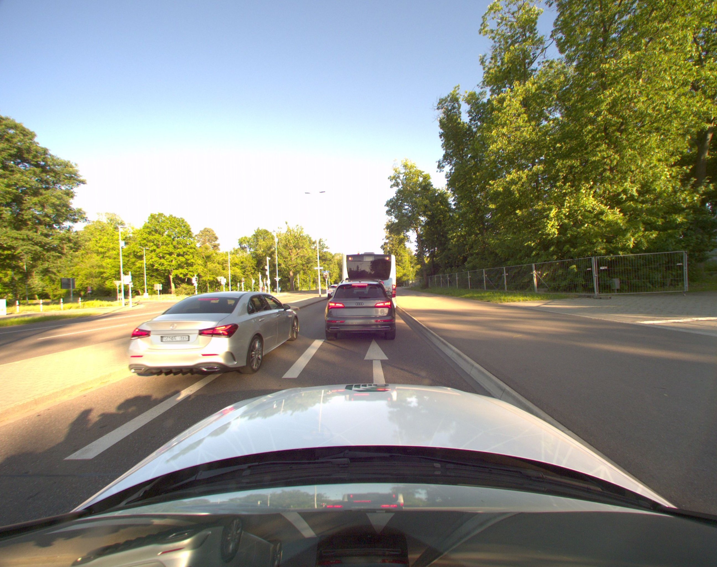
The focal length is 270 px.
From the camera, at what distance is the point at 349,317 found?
21.8 feet

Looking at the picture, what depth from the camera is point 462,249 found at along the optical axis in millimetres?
32881

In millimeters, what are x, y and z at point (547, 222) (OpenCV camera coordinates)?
(11385, -3608, 16574)

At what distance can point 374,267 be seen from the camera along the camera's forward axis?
12452mm

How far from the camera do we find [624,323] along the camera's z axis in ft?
22.2

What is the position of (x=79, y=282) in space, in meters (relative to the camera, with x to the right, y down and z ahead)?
(-70.06, 0.15, 66.16)

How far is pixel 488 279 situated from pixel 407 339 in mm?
20498

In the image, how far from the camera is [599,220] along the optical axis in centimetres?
1550

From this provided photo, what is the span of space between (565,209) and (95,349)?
21.7 meters

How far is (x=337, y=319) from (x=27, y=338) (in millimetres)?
10681

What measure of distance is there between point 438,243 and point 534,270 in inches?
942

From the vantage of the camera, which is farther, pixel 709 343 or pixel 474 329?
pixel 474 329

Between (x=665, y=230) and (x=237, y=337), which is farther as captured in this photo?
(x=665, y=230)

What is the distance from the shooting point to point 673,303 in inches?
372

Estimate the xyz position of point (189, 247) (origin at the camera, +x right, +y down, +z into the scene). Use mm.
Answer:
(-45331, -8976, 69899)

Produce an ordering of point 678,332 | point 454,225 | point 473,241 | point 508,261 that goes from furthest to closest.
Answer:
point 454,225, point 473,241, point 508,261, point 678,332

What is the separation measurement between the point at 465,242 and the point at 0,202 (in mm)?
40766

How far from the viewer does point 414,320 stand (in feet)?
32.7

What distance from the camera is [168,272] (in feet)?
228

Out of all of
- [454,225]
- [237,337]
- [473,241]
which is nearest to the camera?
[237,337]

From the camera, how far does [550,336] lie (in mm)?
5892

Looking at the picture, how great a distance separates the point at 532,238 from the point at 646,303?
8255mm

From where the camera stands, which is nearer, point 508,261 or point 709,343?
point 709,343
